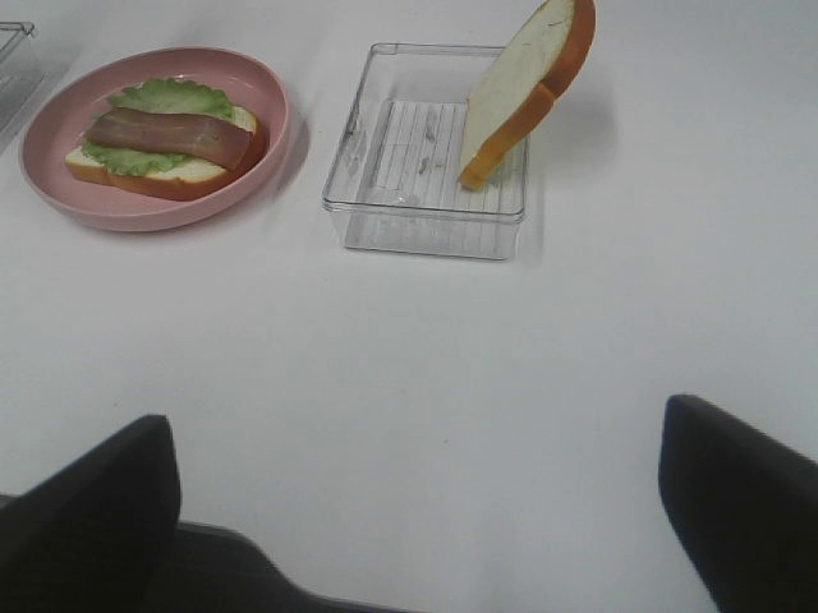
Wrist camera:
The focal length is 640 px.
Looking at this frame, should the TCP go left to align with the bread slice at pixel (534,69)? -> Nope.
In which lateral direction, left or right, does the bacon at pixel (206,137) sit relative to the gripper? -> left
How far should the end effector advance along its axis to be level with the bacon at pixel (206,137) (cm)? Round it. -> 38
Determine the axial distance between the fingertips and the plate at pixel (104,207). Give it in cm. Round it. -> 37
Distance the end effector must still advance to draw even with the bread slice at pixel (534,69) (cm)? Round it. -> 34
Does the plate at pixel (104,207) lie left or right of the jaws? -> left
